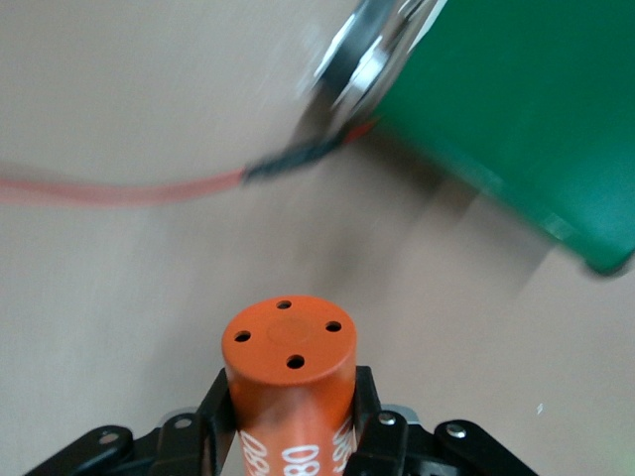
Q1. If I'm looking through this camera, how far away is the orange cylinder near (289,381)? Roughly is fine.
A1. About 11 cm.

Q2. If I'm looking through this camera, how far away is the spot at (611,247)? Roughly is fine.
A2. About 18 cm.

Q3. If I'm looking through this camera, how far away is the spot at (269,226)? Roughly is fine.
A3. About 22 cm.

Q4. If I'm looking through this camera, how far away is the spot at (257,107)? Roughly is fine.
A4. About 21 cm.

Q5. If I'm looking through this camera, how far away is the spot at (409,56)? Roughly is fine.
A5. About 15 cm.

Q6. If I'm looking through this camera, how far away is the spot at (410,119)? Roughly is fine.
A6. About 16 cm.

